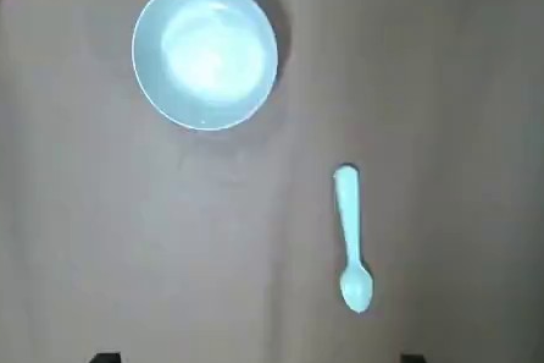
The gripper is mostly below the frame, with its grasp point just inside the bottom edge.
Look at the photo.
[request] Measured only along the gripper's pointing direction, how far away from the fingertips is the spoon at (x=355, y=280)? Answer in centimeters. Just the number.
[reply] 34.2
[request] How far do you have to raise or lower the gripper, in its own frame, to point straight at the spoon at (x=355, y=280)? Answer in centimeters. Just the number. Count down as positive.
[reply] 6.9
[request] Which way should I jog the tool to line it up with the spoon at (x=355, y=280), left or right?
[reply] right
